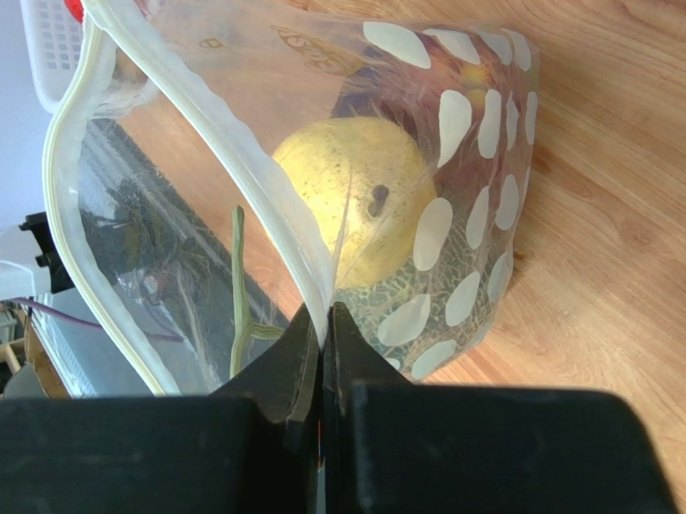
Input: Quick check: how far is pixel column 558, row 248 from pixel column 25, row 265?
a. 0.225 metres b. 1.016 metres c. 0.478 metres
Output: c.
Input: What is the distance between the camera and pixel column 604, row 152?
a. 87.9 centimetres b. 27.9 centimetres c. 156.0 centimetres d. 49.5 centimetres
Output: b.
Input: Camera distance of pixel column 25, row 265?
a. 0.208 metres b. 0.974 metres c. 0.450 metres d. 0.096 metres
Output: c.
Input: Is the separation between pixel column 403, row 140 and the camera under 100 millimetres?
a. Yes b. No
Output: b.
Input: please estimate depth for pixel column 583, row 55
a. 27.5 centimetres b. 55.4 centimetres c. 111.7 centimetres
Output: a.
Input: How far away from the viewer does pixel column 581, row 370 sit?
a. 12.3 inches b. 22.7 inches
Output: a.
